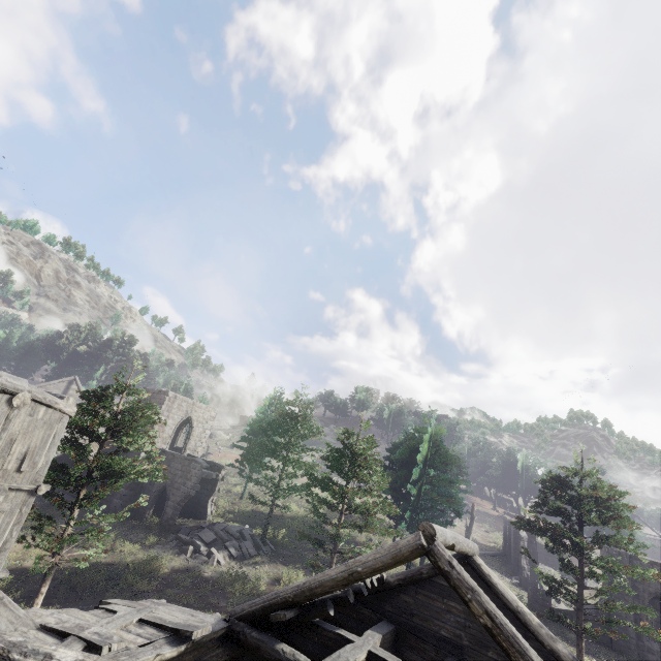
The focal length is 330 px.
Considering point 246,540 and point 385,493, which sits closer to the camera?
point 246,540

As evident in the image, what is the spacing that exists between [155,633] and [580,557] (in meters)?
22.7

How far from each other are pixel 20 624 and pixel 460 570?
865cm

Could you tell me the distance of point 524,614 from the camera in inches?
360

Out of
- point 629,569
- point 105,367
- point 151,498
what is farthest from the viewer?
point 105,367

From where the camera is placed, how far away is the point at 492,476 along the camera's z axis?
7019cm

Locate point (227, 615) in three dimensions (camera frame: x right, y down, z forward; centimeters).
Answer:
(-459, 1270, 1475)

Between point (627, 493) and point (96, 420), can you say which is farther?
point (627, 493)

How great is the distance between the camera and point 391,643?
9.75m

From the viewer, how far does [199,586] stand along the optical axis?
16.9 meters

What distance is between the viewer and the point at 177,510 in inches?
939

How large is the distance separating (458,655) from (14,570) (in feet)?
67.6

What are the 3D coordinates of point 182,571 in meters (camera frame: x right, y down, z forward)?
(-8.15, 13.26, 18.17)

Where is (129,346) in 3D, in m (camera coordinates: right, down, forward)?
(-35.75, 2.85, 58.81)

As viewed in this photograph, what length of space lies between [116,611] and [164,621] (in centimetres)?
145

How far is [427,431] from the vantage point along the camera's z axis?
2717cm

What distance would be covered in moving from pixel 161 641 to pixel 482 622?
6190mm

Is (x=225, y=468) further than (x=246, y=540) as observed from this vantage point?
Yes

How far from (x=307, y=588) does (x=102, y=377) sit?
61761 mm

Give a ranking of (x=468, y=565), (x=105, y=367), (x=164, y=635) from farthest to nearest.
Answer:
(x=105, y=367), (x=468, y=565), (x=164, y=635)

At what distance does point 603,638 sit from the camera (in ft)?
74.1

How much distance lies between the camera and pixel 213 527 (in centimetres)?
2334

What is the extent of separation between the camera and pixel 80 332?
55.2 meters
